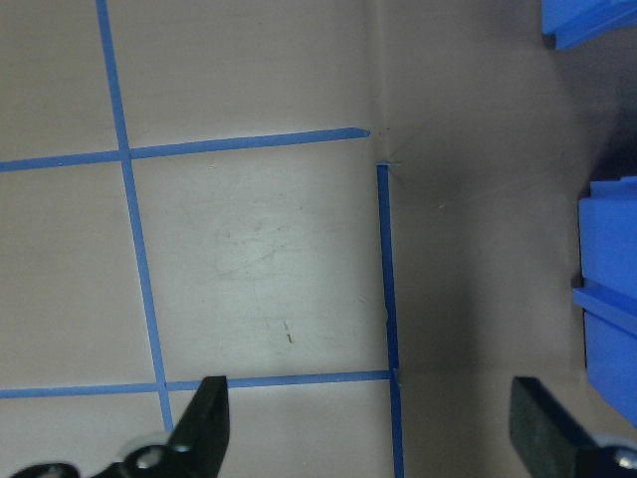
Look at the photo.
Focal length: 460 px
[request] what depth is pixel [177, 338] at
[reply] ~46.7 cm
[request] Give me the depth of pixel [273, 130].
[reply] ~42.3 cm
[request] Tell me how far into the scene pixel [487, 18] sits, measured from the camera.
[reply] ~39.6 cm
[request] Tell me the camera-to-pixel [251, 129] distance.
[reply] ~42.5 cm
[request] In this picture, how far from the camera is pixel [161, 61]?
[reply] ~41.8 cm
